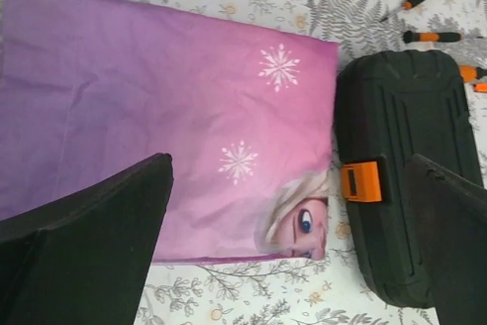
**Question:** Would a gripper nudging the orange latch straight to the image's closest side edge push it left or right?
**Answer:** right

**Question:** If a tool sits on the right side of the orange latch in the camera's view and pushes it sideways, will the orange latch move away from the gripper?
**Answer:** no

